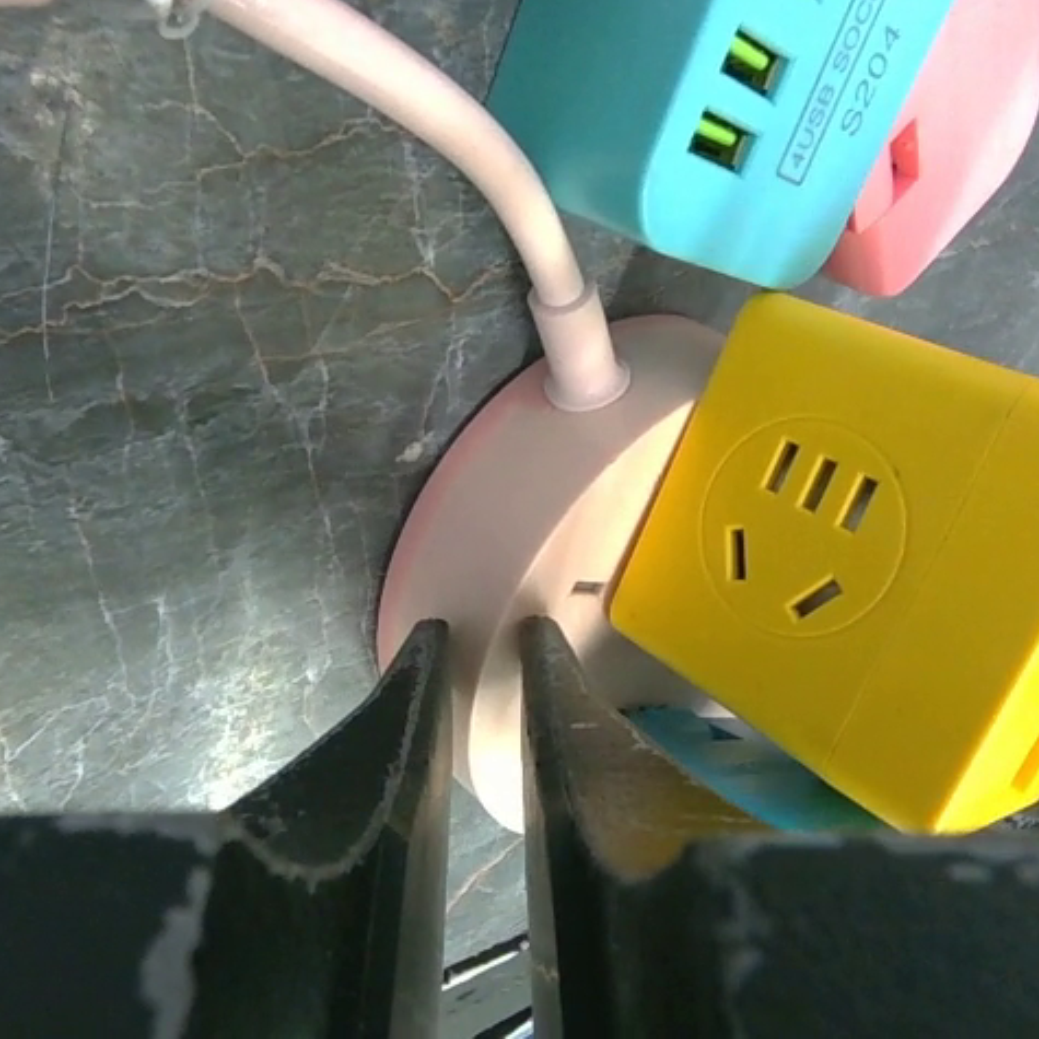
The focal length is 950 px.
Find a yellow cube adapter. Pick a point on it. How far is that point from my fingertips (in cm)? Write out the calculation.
Where the fingertips would meet: pixel (483, 635), depth ≈ 14.9 cm
Yellow cube adapter: pixel (928, 526), depth ≈ 12.0 cm
Forward = object depth − fingertip depth = 12.0 − 14.9 = -2.9 cm
Right of the fingertips ≈ 5.7 cm
Down from the fingertips ≈ -1.7 cm
Distance = √(forward² + right² + down²) = √((-2.9)² + 5.7² + (-1.7)²) = 6.6 cm
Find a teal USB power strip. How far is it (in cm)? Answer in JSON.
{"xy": [696, 103], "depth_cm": 11.0}
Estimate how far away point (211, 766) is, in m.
0.161
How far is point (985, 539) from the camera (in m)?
0.116
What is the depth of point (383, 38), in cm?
10.2
